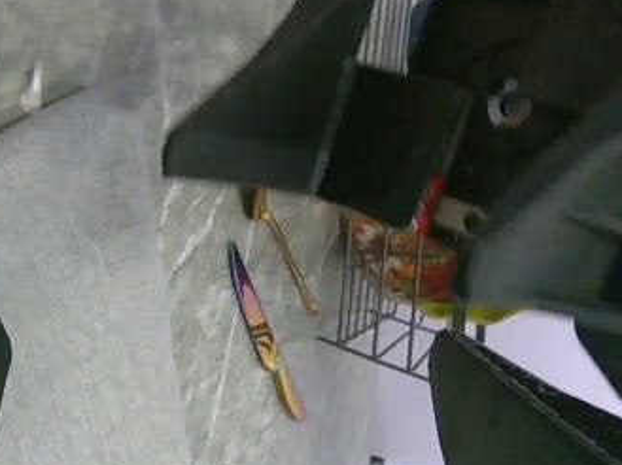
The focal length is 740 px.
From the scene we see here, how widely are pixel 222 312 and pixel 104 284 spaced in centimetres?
12.7

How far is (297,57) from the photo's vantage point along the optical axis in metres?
0.227

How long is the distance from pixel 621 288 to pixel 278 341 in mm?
340

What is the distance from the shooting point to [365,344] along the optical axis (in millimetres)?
735

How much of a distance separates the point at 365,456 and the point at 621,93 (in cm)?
73.7

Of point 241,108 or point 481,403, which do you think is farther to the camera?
point 241,108

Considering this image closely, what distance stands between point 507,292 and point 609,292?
4.9 centimetres

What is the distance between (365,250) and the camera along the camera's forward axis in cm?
63.9

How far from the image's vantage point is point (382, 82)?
252 millimetres

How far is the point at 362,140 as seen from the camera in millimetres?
254

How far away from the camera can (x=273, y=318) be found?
0.497 meters

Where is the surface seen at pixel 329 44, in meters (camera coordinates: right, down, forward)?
(0.006, -0.059, 0.237)

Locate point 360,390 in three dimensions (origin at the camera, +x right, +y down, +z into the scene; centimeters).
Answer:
(5.0, 16.5, 77.9)

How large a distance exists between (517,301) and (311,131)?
0.104 meters

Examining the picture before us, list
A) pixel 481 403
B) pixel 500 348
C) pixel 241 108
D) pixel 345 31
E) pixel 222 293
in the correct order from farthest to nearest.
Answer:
pixel 500 348 > pixel 222 293 > pixel 345 31 > pixel 241 108 > pixel 481 403

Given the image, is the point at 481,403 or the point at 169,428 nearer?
the point at 481,403

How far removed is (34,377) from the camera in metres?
0.256

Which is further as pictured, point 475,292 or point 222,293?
point 222,293

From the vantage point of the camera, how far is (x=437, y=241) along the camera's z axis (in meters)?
0.253

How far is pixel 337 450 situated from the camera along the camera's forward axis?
715 mm

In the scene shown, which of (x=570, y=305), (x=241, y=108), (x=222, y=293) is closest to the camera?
(x=570, y=305)

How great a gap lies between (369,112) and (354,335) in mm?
405

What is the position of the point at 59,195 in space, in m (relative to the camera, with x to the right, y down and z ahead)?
(-0.091, -0.013, 0.261)
